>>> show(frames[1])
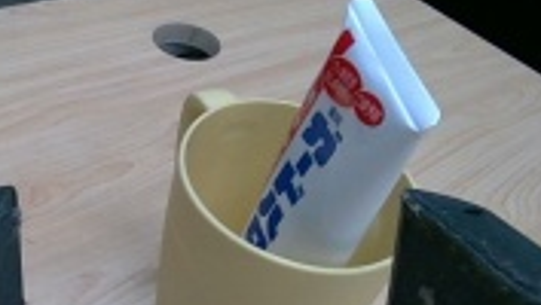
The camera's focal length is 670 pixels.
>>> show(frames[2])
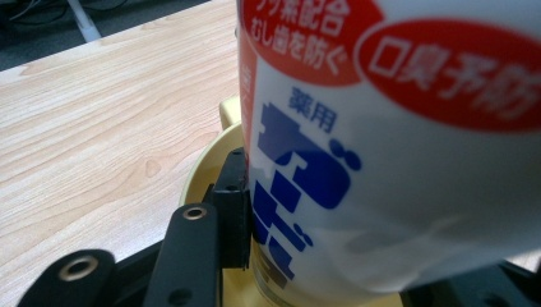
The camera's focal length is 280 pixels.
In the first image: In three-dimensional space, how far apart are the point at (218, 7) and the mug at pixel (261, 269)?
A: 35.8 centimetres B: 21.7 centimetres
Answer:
A
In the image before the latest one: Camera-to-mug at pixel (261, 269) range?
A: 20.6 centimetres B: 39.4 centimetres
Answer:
A
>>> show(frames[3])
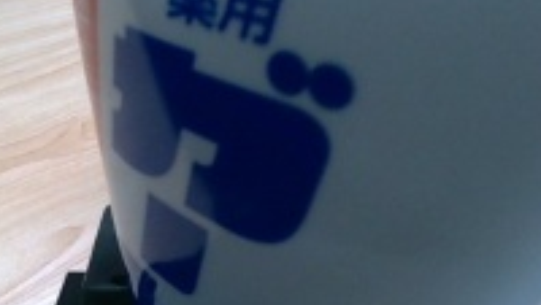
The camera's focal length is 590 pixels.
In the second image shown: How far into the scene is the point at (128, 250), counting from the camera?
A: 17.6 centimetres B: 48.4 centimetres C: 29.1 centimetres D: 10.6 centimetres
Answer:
A
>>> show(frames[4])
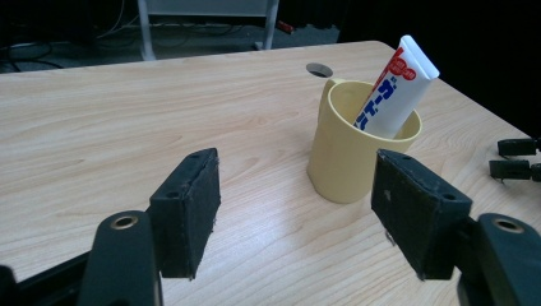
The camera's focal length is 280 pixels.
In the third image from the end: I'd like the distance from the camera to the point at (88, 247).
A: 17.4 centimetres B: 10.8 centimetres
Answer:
A
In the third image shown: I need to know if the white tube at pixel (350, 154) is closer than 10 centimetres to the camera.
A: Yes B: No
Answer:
A
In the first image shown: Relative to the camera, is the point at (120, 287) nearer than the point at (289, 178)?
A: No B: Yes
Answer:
A
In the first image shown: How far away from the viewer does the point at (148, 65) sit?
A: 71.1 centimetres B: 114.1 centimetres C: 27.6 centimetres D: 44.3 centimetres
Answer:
D
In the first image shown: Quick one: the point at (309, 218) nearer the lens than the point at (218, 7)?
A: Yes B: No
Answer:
A
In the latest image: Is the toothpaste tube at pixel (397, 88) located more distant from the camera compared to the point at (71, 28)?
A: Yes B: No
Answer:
B
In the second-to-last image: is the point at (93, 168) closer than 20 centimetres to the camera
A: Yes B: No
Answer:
B
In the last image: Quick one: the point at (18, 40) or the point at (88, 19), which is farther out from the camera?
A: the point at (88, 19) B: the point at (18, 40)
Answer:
B
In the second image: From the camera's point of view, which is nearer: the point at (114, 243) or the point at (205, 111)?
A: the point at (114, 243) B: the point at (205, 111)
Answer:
A
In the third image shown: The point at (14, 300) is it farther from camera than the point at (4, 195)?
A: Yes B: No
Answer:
B
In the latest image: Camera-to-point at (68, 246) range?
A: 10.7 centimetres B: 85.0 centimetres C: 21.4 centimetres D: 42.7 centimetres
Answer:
C
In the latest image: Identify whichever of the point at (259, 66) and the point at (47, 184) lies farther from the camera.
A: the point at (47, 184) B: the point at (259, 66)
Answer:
B
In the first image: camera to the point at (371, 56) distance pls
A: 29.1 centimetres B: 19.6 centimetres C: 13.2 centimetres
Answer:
B
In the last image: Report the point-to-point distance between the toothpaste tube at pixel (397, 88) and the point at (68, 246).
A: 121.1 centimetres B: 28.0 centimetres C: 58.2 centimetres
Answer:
B
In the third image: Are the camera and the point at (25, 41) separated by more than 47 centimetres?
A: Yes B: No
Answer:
B
